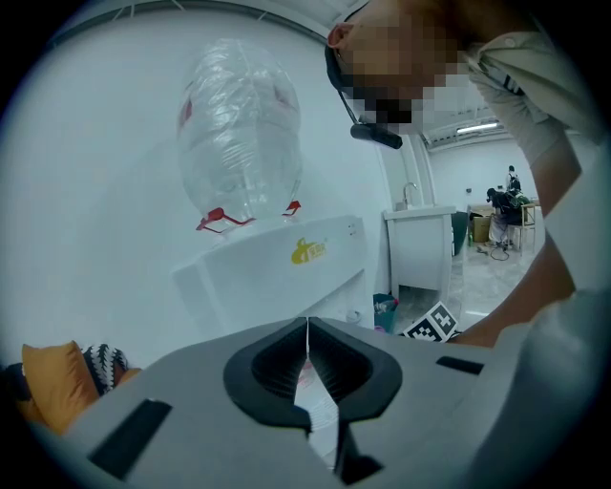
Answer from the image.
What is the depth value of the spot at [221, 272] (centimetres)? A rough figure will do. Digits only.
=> 13
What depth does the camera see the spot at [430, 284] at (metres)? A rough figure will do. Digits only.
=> 0.96
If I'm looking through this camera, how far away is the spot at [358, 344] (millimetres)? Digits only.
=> 66
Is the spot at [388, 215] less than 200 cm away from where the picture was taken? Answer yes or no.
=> yes
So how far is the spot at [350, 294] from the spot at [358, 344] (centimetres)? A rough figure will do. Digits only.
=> 22
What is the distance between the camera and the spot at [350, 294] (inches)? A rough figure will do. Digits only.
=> 11
